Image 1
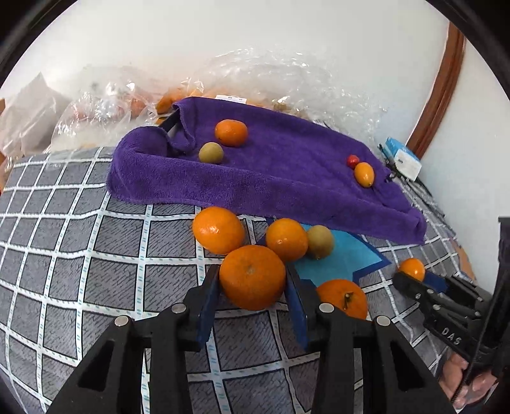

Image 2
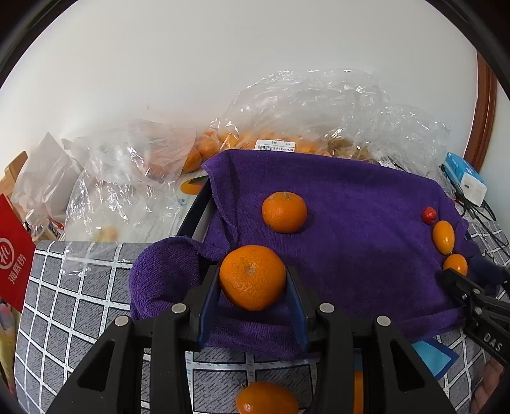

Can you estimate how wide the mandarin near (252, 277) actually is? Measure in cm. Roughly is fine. Around 4 cm
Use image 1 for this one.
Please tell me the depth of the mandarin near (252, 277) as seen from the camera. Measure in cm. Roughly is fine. Around 10 cm
